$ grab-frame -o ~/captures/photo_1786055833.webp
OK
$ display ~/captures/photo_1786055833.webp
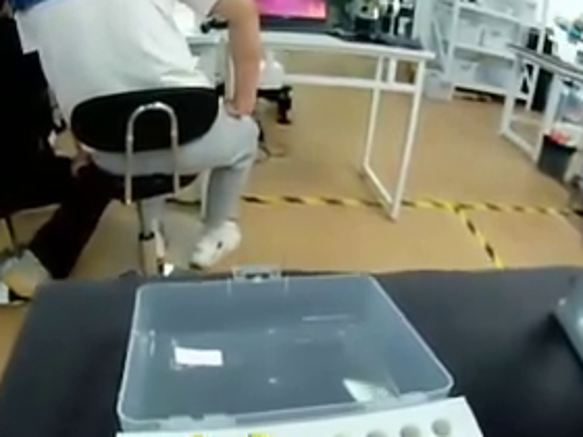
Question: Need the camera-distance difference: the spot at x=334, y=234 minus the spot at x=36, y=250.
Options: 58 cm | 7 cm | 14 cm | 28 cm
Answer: 58 cm

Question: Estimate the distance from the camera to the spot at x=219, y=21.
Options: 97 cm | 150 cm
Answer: 150 cm

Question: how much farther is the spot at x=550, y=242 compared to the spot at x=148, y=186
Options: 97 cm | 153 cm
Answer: 97 cm

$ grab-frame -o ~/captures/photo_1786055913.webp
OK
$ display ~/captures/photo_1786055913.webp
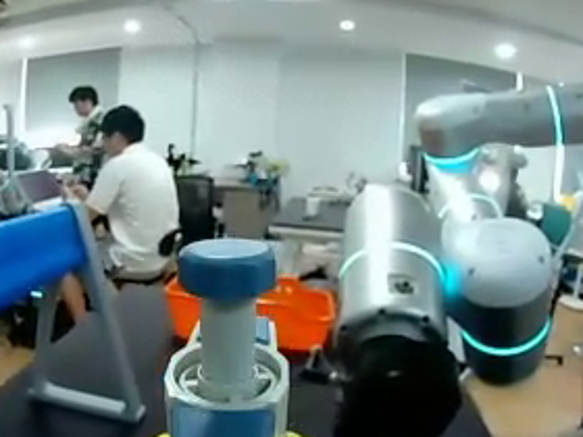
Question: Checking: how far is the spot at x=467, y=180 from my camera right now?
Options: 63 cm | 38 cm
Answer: 63 cm

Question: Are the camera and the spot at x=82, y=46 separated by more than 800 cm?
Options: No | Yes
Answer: No

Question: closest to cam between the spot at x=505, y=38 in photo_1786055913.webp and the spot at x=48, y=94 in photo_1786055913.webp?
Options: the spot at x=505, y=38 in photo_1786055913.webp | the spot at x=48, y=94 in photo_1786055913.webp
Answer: the spot at x=505, y=38 in photo_1786055913.webp

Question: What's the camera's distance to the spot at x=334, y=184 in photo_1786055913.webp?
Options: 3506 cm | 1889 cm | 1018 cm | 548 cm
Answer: 548 cm

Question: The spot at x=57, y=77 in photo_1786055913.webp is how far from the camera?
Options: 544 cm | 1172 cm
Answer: 544 cm

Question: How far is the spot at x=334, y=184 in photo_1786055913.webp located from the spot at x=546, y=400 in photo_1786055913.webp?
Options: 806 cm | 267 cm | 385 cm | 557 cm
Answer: 385 cm

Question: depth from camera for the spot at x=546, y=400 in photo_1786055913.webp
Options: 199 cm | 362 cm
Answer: 199 cm

